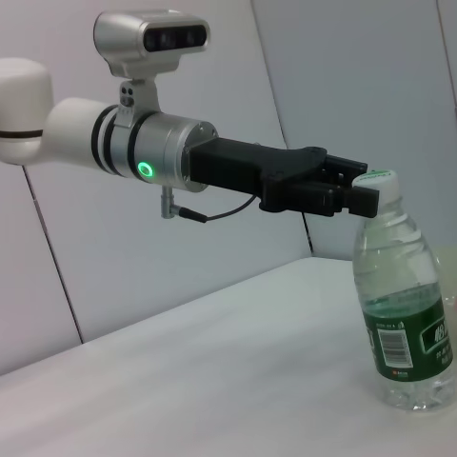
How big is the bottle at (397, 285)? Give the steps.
Real size ≈ 18.0 cm
Endpoints: (369, 172), (429, 409)
Size in the image = √((429 - 369)² + (409 - 172)²) = 244 px
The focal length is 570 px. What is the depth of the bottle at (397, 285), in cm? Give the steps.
Depth = focal length × real size / size in the image = 570 × 18.0 / 244 = 42.0 cm
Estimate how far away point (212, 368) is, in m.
0.607
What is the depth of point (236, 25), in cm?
92.6
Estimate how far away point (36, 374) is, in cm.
73.2
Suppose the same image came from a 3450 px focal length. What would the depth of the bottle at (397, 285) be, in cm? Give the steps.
Depth = focal length × real size / size in the image = 3450 × 18.0 / 244 = 254.5 cm
